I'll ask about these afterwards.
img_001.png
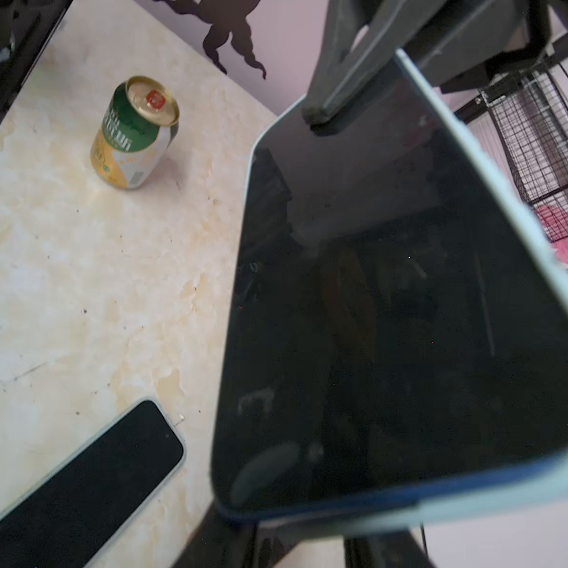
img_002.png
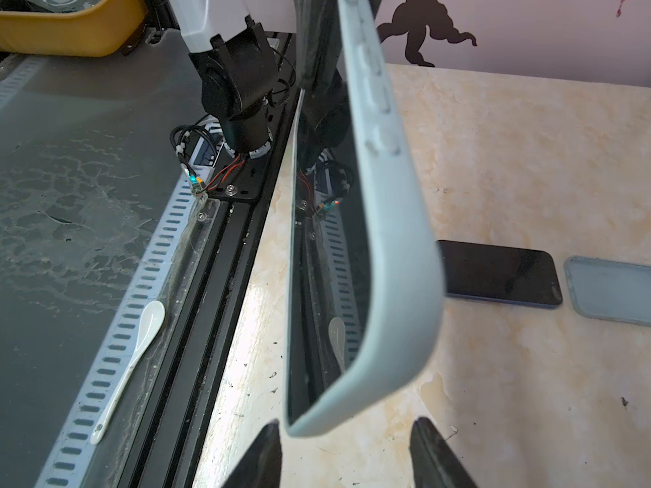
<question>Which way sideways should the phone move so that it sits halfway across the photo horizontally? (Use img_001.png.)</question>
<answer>right</answer>
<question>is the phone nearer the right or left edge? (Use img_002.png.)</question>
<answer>right</answer>
